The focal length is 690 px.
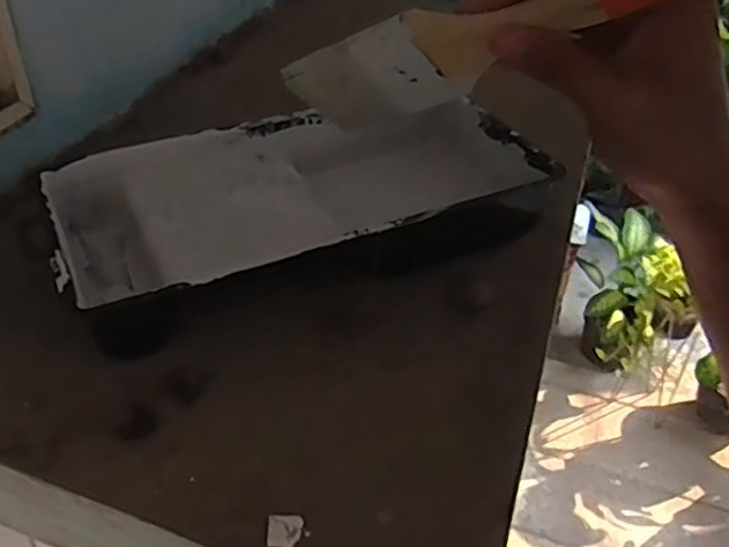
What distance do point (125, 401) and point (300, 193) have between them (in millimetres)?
193

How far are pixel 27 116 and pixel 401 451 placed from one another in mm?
378

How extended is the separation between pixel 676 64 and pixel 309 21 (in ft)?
1.922

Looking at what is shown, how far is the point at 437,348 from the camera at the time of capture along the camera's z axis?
40.6cm

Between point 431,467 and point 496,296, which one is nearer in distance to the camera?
point 431,467

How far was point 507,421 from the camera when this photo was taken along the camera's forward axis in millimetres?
372

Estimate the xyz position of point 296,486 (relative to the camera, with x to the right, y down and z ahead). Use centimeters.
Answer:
(-3.4, 10.3, 33.4)

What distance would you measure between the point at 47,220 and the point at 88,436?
0.132 m

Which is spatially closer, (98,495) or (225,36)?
(98,495)

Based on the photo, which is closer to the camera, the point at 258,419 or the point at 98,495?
the point at 98,495

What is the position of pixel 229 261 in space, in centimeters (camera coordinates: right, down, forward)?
(-8.3, -0.7, 41.2)

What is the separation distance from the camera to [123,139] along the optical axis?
0.586 meters

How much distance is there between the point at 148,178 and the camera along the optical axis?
44.4 cm

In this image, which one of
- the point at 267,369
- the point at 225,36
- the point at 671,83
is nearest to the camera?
the point at 671,83

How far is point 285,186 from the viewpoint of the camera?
0.481 metres

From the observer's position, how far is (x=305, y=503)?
0.328 m

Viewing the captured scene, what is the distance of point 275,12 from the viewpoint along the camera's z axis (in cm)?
83.2

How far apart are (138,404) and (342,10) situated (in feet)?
2.065

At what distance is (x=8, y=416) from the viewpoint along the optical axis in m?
0.357

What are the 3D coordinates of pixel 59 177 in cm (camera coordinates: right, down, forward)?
(-20.5, -6.4, 44.4)

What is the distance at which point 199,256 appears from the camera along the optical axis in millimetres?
409

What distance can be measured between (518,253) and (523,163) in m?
0.069

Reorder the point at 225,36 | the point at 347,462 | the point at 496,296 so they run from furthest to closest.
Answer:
the point at 225,36
the point at 496,296
the point at 347,462
